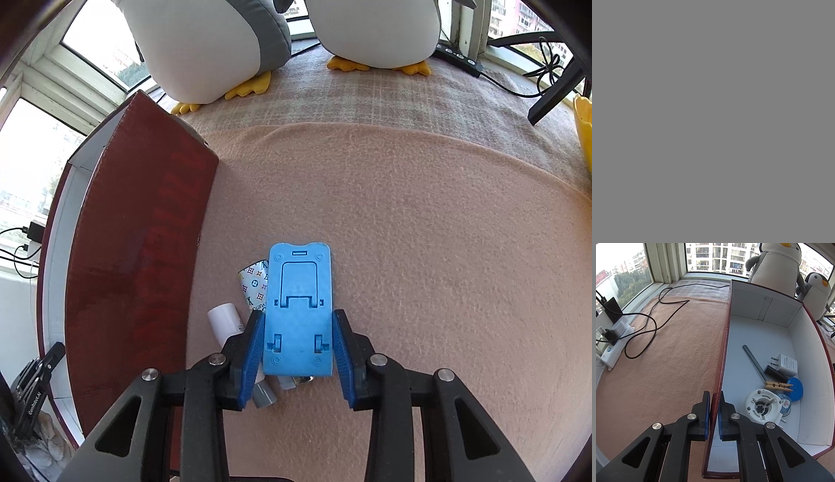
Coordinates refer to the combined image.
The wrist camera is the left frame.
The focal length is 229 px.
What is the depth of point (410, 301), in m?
0.12
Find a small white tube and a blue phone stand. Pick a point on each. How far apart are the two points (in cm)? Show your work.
Small white tube: at (226, 321), depth ≈ 13.4 cm
Blue phone stand: at (298, 312), depth ≈ 12.0 cm
Gap in the image plane ≈ 4.6 cm
Depth gap = 13.4 - 12.0 = 1.4 cm
Distance = √(gap in the image plane² + depth gap²) = √(4.6² + 1.4²) = 4.8 cm
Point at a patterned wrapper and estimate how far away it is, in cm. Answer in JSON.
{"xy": [253, 282], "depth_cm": 14.1}
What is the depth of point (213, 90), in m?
0.19
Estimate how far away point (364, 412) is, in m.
0.11
